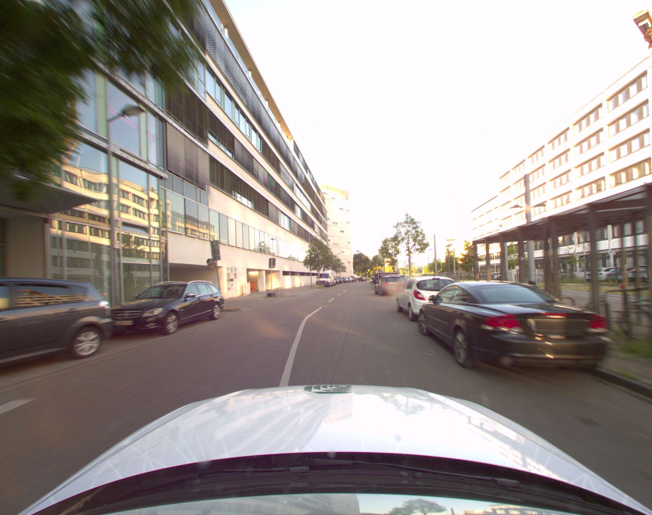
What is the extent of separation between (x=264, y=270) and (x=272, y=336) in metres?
24.1

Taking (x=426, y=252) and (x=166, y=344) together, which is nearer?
(x=166, y=344)

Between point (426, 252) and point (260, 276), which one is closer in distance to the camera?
point (426, 252)

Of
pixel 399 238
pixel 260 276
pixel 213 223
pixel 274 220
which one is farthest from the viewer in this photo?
pixel 274 220

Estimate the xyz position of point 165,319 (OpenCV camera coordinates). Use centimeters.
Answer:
(-432, 165, 773)

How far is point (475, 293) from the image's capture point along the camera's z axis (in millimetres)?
5029

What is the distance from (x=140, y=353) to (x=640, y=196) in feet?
31.8

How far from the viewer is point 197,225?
18541mm

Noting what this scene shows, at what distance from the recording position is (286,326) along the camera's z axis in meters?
9.24

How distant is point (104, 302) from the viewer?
6.28 metres

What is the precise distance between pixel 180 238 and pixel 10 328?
1315 centimetres

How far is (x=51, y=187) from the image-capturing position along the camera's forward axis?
4.90m

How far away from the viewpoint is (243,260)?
83.6 ft

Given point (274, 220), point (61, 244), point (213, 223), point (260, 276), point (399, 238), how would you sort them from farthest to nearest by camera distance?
point (274, 220) > point (260, 276) > point (399, 238) > point (213, 223) > point (61, 244)

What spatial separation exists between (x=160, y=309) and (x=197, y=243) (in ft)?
38.3

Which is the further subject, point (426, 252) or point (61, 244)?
point (426, 252)

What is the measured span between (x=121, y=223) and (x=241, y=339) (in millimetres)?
12467

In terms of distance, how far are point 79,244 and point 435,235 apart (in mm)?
37499

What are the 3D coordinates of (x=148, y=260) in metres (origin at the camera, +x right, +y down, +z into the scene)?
(-8.78, 0.19, 14.40)

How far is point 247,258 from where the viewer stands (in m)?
26.4

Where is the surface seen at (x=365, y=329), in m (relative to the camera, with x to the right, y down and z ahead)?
(1.12, 2.06, 8.32)

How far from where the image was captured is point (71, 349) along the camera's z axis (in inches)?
214

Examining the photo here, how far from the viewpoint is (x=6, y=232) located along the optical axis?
386 inches
